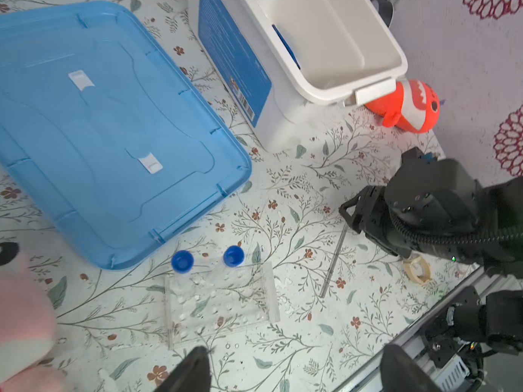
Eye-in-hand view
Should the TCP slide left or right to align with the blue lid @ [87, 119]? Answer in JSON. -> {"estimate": "left"}
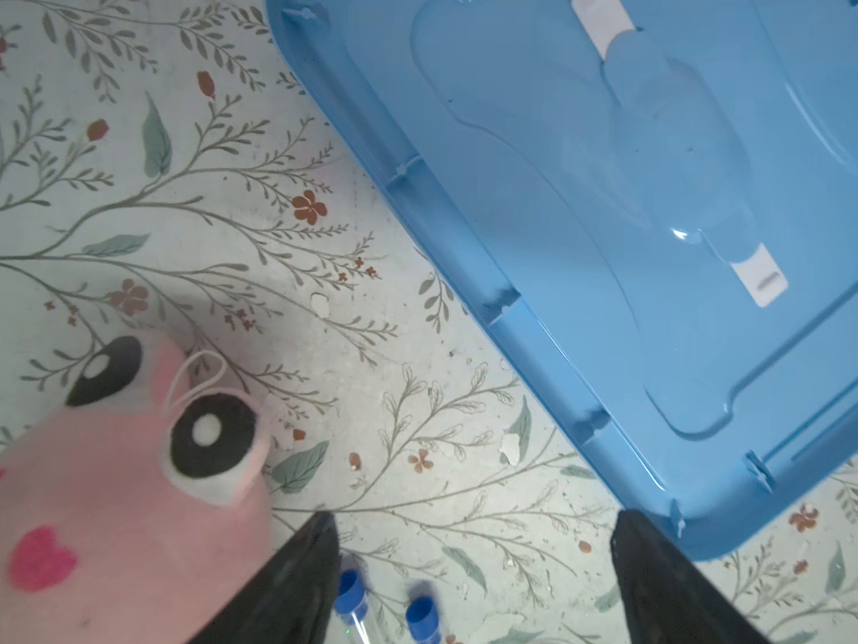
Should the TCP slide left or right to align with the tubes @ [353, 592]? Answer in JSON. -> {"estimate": "left"}
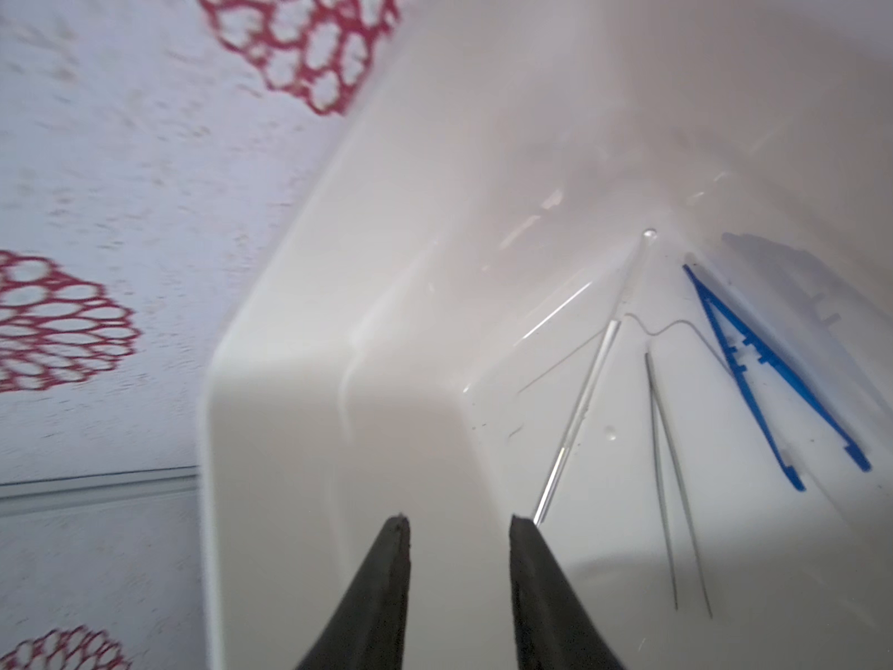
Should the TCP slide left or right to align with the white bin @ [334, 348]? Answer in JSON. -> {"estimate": "left"}
